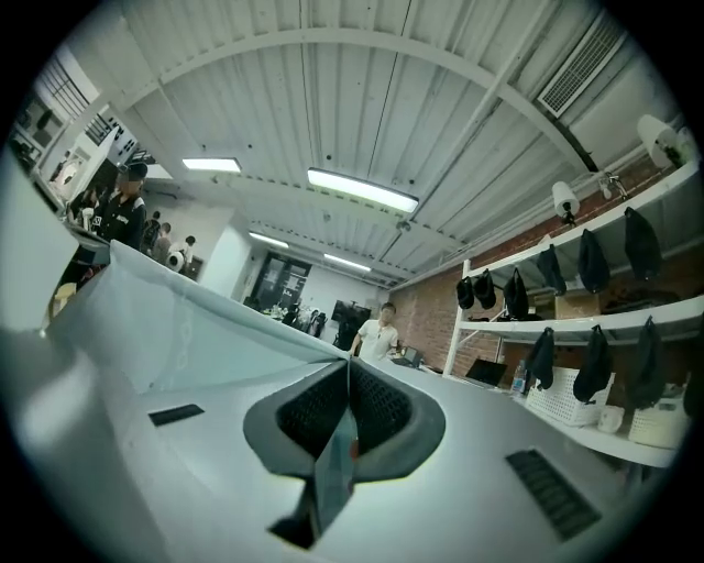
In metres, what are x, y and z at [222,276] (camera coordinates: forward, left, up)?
(3.839, 3.445, 0.041)

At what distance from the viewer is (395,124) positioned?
1.134m

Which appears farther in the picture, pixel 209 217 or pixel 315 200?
pixel 209 217

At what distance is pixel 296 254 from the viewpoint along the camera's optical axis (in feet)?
15.890

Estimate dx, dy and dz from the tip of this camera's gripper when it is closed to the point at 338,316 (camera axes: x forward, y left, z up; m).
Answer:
(4.654, 0.370, -1.053)

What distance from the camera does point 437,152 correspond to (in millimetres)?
1246

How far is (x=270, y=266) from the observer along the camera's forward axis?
15.440ft

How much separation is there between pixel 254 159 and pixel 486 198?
10.058 feet

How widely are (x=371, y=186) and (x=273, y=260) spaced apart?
4.132 m

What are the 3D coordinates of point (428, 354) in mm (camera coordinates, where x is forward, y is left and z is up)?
(2359, -1215, -1207)

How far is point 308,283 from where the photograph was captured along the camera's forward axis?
15.822 ft

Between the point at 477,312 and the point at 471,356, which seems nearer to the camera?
the point at 471,356

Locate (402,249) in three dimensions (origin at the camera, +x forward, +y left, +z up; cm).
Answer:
(329.9, -103.7, 59.4)

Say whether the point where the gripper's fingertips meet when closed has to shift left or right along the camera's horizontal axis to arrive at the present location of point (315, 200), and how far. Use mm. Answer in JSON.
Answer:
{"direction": "left", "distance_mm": 551}

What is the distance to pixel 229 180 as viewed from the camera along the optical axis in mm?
2335

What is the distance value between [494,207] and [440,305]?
5.455 ft

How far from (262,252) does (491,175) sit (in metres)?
5.613

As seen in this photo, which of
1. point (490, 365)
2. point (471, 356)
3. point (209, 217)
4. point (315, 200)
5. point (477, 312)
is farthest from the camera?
point (209, 217)

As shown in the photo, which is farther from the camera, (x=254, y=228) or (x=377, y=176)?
(x=254, y=228)

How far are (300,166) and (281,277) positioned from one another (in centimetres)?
343.9

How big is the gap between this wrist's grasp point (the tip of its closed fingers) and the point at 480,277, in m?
1.291

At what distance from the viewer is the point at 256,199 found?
2.988 metres

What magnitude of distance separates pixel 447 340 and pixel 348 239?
2.742 meters

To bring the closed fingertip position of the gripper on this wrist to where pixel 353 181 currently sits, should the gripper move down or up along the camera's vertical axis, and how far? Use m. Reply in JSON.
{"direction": "up", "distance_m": 0.999}

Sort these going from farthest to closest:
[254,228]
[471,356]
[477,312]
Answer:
[254,228] → [477,312] → [471,356]

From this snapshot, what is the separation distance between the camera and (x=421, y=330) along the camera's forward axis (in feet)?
9.337

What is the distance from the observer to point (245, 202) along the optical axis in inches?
126.43
